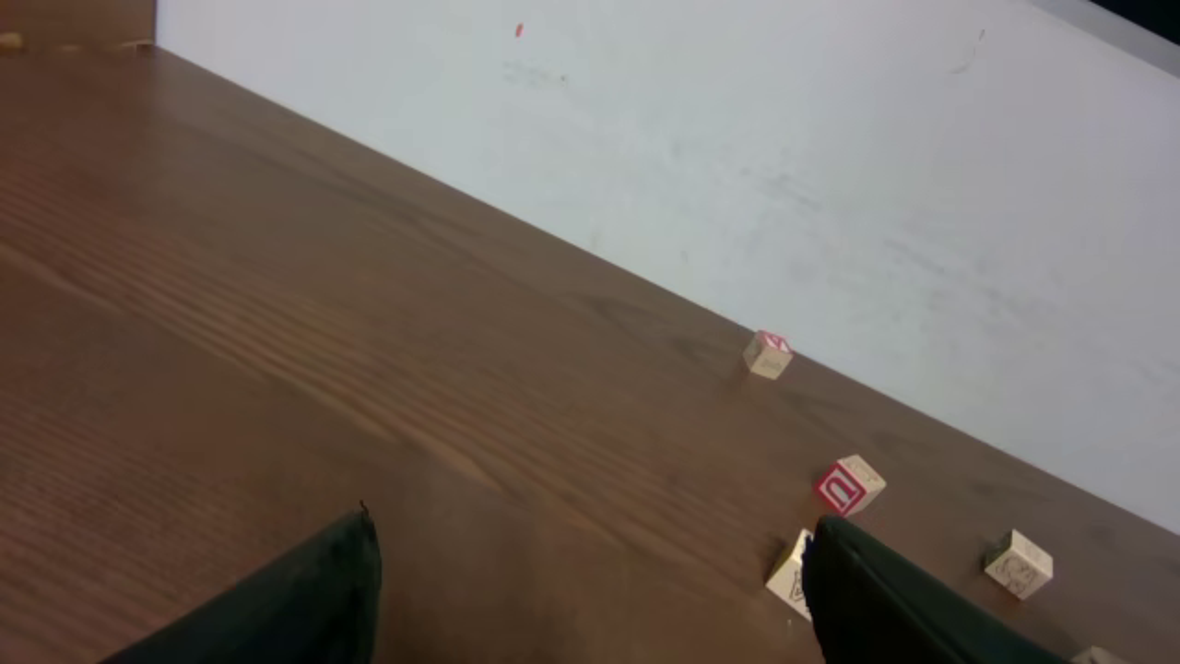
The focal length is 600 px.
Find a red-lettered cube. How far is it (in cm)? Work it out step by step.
Pixel: (850, 486)
Endpoints: (831, 504), (869, 466)
Apparent size = sqrt((869 - 831)**2 + (504 - 466)**2) = 54 px
True size ~ 3.8 cm
Depth = focal length * true size / apparent size = 600 * 3.8 / 54 = 42.2 cm
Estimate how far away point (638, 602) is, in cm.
29.2
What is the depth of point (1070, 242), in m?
0.526
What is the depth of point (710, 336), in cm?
56.0
